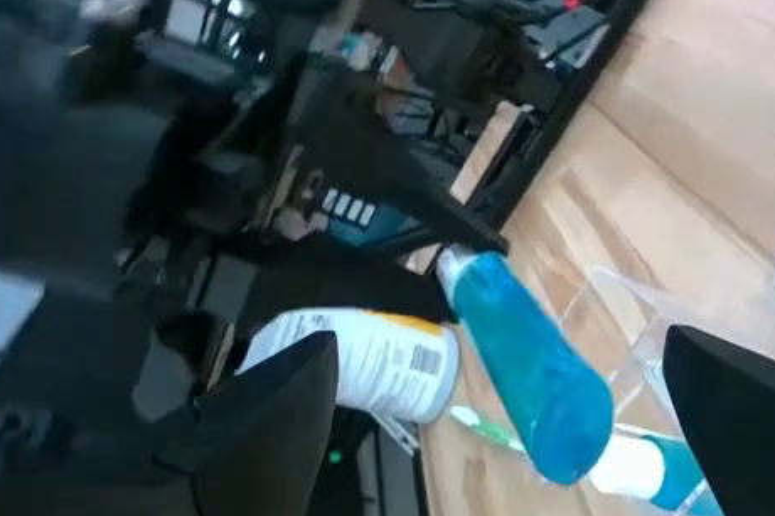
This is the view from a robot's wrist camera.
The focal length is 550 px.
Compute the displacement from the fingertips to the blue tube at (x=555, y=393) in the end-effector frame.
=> right by 0.5 inches, down by 0.6 inches and forward by 0.4 inches
